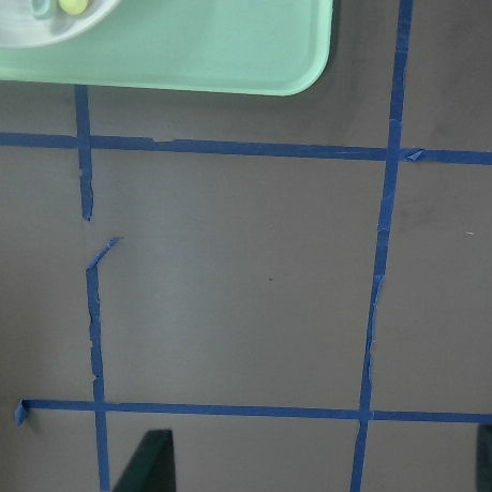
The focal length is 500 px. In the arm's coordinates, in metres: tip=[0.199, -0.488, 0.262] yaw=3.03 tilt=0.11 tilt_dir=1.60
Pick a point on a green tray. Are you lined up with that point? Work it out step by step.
Green tray: pixel (255, 47)
Going straight down, the gripper lands at: (296, 259)
Gap right in the image ≈ -0.028 m
Gap up in the image ≈ 0.166 m
Image right, in the arm's axes = (cos(yaw), sin(yaw)) = (cos(3.03), sin(3.03)) = (-0.994, 0.111)
Image up, in the arm's axes = (-sin(yaw), cos(yaw)) = (-0.111, -0.994)
Move = gap right · image right + gap up · image up = -0.028 · (-0.994, 0.111) + 0.166 · (-0.111, -0.994) = (0.009, -0.168) m
New position = tip + move = (0.199, -0.488) + (0.009, -0.168) = (0.208, -0.656) m
Length of the move = √(0.009² + (-0.168)²) = 0.168 m
Lined up (within 0.02 m)? 0.168 ≥ 0.02, so no
